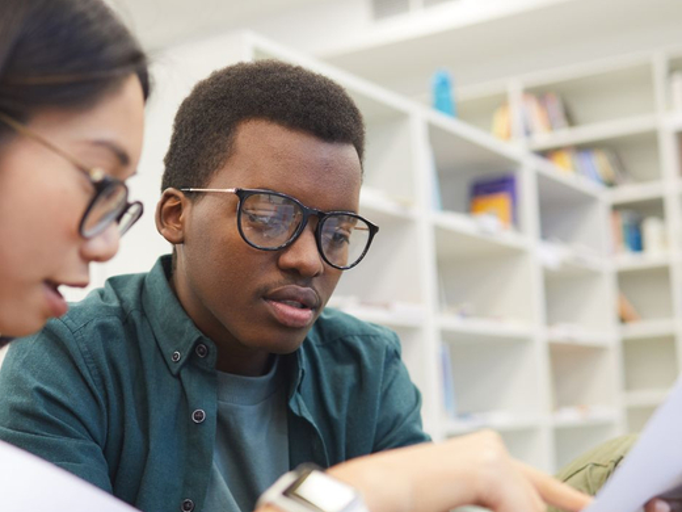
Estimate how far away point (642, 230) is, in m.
5.121
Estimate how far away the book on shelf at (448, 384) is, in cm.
325.2
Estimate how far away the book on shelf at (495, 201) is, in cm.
362.7
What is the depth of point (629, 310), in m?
5.180
